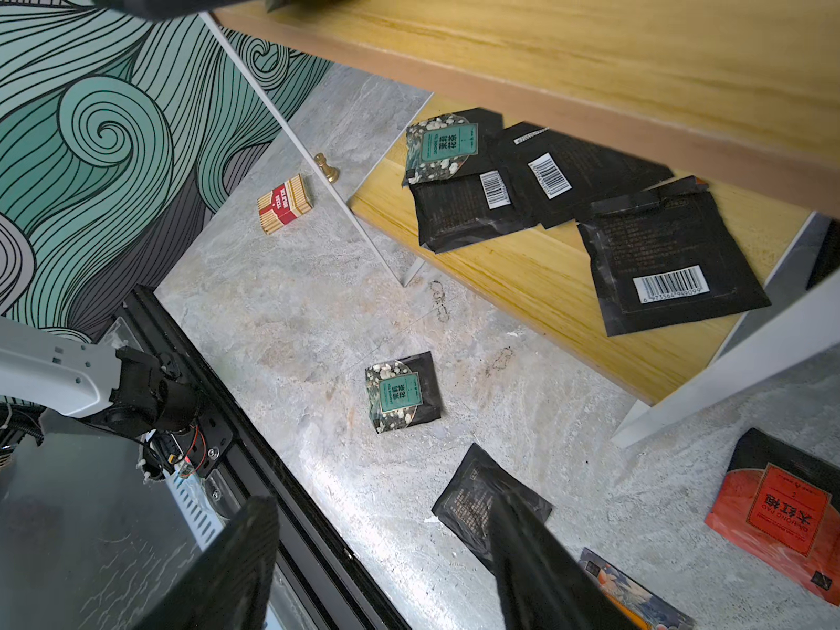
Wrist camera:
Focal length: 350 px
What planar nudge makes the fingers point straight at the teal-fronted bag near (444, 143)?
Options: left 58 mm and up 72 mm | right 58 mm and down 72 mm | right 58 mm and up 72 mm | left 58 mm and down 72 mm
right 58 mm and up 72 mm
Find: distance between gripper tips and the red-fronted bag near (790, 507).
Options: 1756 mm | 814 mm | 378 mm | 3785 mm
378 mm
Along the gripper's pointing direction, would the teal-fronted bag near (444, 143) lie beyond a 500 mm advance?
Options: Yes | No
No
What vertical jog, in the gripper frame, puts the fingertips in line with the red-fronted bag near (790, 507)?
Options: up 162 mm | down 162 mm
down 162 mm
